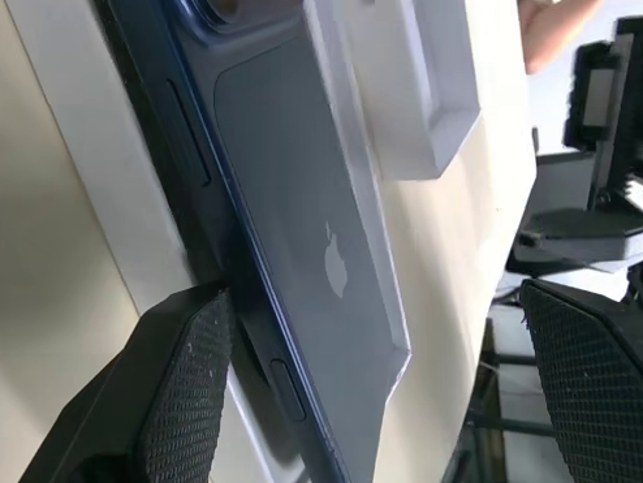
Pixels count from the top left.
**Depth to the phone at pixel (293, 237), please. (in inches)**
Roughly 4.4 in.

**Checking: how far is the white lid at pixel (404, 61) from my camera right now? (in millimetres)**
235 mm or so.

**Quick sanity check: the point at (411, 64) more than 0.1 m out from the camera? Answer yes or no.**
yes

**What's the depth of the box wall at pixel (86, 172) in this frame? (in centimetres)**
Its depth is about 10.3 cm.

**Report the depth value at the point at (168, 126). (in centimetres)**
About 9.4 cm from the camera.

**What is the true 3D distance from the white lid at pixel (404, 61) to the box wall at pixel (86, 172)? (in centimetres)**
Estimated: 17.1 cm.

